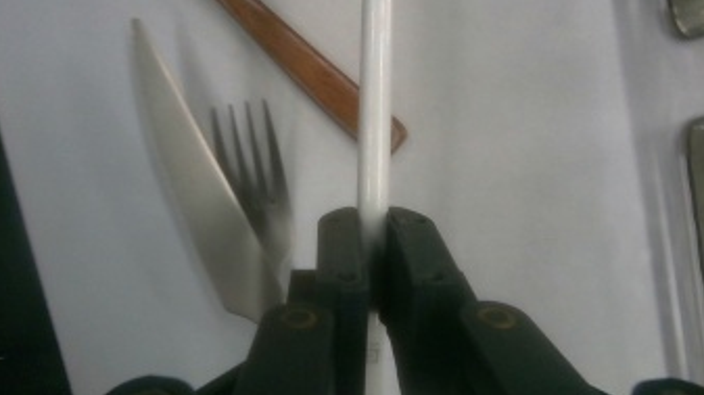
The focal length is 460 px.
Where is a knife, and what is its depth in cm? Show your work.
Pixel: (203, 199)
Edge pixels: (170, 183), (214, 160)
Apparent size = sqrt((214 - 170)^2 + (183 - 160)^2) = 50 px
Physical size ≈ 1.6 cm
Depth = focal length * physical size / apparent size = 460 * 1.6 / 50 = 14.7 cm
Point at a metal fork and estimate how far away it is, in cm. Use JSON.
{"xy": [255, 176], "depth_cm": 16.6}
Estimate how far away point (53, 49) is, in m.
0.15
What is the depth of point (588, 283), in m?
0.19
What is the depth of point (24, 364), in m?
0.25
